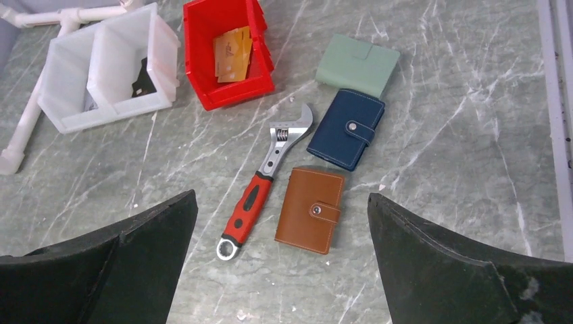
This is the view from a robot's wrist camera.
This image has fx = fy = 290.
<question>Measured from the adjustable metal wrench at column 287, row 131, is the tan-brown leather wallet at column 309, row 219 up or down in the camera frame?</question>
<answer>down</answer>
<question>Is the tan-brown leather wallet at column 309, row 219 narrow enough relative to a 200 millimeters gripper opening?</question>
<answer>yes</answer>
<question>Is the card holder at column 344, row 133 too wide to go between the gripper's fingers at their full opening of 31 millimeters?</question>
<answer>yes</answer>
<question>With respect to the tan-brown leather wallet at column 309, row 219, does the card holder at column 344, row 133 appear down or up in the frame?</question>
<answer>up</answer>
